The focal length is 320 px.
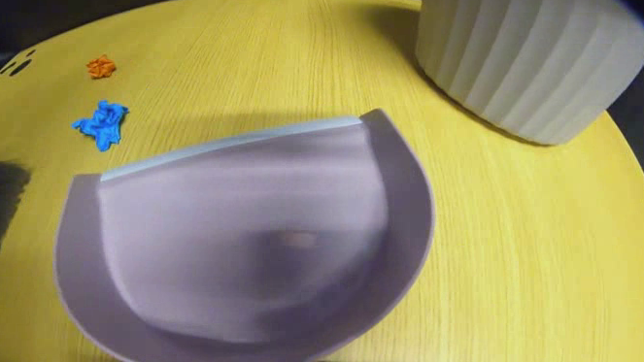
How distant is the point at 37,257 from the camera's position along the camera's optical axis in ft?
0.47

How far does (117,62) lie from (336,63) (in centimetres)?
23.8

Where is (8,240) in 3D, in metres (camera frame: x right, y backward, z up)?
(-0.248, -0.148, -0.035)

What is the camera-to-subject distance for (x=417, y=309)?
146 mm

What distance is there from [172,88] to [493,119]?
0.868 ft

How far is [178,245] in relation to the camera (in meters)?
0.15

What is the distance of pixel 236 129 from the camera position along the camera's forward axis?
210 millimetres

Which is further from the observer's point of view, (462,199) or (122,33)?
(122,33)

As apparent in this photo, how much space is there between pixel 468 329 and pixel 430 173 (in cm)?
11.1

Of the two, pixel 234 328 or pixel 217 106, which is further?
pixel 217 106

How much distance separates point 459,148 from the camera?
8.35 inches

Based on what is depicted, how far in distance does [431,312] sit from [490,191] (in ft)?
0.34

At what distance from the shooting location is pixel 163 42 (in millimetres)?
293

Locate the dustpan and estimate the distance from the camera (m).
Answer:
(246, 238), 0.156 m

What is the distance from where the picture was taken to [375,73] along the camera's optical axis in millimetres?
257

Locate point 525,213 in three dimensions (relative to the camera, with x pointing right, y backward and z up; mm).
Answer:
(145, -186, -16)

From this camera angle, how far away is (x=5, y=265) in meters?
0.14

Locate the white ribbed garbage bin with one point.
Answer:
(523, 35)

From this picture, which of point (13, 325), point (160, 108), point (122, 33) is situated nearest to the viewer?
point (13, 325)
